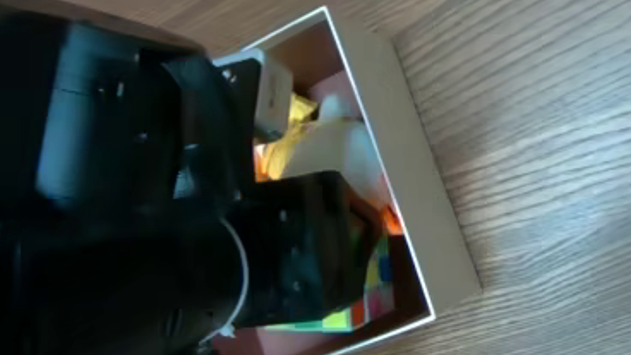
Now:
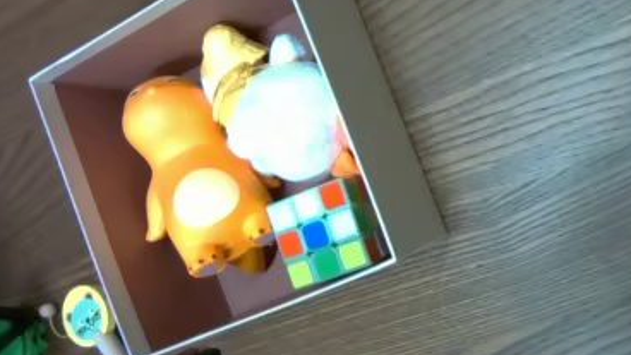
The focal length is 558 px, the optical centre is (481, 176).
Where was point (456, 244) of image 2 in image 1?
[490, 299]
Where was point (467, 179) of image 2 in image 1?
[502, 235]
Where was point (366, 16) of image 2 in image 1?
[408, 76]
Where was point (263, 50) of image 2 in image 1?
[311, 107]
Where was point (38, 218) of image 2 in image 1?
hidden
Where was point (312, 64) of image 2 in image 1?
[359, 124]
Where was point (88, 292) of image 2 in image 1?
hidden
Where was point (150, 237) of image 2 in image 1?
hidden
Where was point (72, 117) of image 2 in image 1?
hidden
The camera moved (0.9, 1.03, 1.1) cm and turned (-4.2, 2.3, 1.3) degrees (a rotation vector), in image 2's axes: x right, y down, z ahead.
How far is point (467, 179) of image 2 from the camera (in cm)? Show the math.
In image 1: (502, 235)
Lens distortion: small
Corrected for the turn = (502, 235) rotated by (4.2, -2.3, -1.3) degrees = (480, 194)
Disparity in y = 194 - 179 = 15 px
Pixels from centre = 194 - 176 = 18 px
Depth = (focal length · move down - pixels from centre · move ahead) / disparity = (558 · 1.03 - 18 · 1.1) / 15 = (574.74 - 19.8) / 15 = 554.94 / 15 = 37.0 cm
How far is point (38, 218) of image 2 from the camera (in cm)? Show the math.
In image 1: hidden, so can't triangulate
Estimated depth ≈ 47.1 cm
